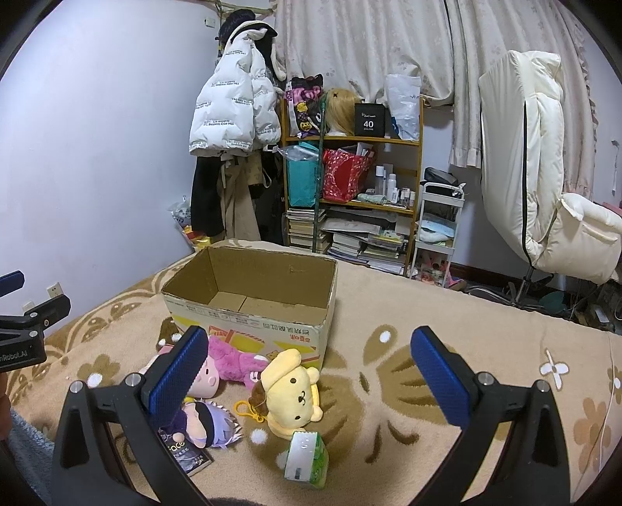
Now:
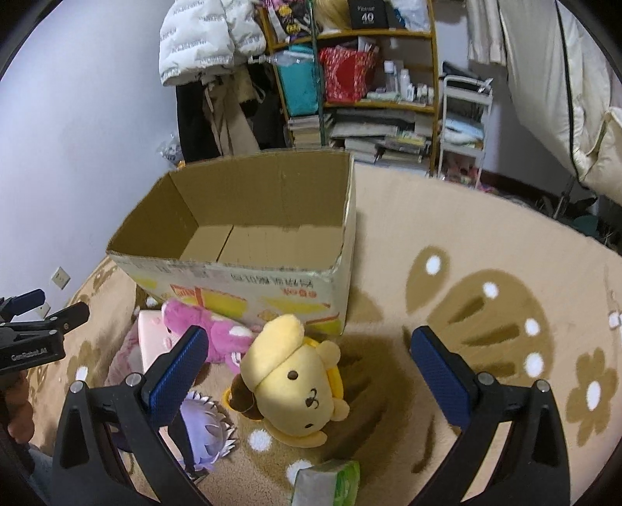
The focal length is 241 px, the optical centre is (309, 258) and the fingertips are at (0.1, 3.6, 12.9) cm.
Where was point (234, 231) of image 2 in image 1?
[247, 300]
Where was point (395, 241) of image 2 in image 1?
[360, 321]
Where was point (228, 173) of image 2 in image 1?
[252, 259]
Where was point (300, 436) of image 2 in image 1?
[290, 427]
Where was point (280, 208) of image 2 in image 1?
[284, 290]
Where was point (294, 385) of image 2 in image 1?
[293, 386]
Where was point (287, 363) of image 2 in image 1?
[290, 374]
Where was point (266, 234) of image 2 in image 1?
[271, 306]
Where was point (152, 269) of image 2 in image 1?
[203, 312]
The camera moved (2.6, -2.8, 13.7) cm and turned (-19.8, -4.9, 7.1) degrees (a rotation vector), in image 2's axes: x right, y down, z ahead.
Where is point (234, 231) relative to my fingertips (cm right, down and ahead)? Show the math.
Same point in image 1: (247, 300)
Lens distortion: small
Corrected for the turn = (247, 300) rotated by (19.8, 4.9, -7.1) degrees = (269, 222)
Disparity in x = 269 - 234 = 35 px
Pixels from centre = 269 - 309 = -40 px
Depth = (focal length · move right - pixels from centre · move ahead) / disparity = (241 · 2.6 - (-40) · 13.7) / 35 = (626.6 - (-548)) / 35 = 1174.6 / 35 = 33.6 cm
Right of the camera ≈ -11.0 cm
Down from the camera ≈ -4.0 cm
From the fingertips = (right, down, depth) - fingertips = (-11.0, -4.0, 33.6) - (0.1, 3.6, 12.9) = (-11.1, -7.6, 20.7) cm
Would the fingertips close on that exact spot? no
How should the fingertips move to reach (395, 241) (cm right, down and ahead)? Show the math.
Same point in image 1: (360, 321)
Lens distortion: too large to triangulate
Estimated depth ≈ 28.9 cm
Right of the camera ≈ 10.8 cm
Down from the camera ≈ -2.1 cm
From the fingertips = (right, down, depth) - fingertips = (10.8, -2.1, 28.9) - (0.1, 3.6, 12.9) = (10.7, -5.7, 16.0) cm
Would the fingertips close on that exact spot? no
